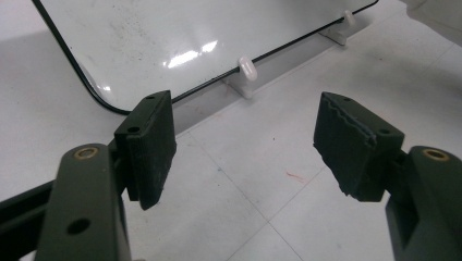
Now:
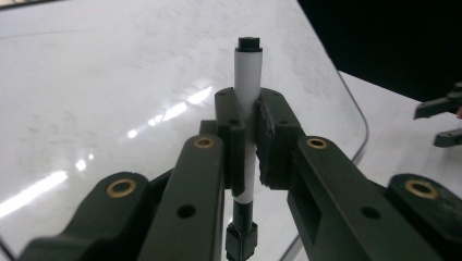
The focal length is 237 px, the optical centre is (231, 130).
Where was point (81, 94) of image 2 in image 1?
out of view
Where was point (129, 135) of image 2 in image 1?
out of view
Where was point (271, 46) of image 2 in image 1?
out of view
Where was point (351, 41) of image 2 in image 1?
out of view
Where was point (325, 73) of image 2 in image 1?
out of view
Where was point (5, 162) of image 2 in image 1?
out of view
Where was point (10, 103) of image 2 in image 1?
out of view
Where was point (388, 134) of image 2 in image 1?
[401, 15]
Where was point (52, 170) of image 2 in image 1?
out of view
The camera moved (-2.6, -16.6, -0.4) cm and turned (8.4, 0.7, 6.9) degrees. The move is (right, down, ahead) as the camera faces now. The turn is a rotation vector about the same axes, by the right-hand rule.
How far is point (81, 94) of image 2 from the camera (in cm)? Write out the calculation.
Match in image 1: out of view, so can't triangulate
Estimated depth: about 17.6 cm
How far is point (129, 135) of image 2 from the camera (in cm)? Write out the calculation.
Match in image 1: out of view, so can't triangulate
Estimated depth: about 18.7 cm
